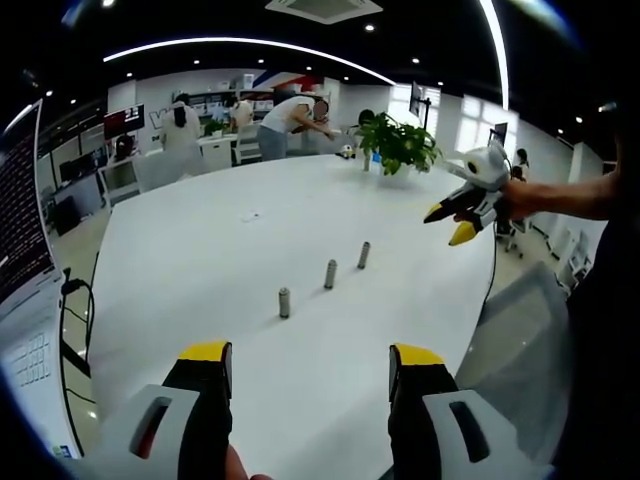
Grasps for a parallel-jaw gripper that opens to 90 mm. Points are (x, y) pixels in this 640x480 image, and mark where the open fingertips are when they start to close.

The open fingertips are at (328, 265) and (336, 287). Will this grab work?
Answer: Yes

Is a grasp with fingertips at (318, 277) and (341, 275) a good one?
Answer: Yes

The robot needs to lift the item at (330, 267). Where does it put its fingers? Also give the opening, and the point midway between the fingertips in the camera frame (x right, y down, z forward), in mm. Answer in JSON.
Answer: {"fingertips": [[315, 276], [345, 276]], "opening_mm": 50, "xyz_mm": [25, 44, 347]}

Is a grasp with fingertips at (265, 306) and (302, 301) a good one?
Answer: Yes

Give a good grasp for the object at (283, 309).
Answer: [[271, 297], [299, 313]]

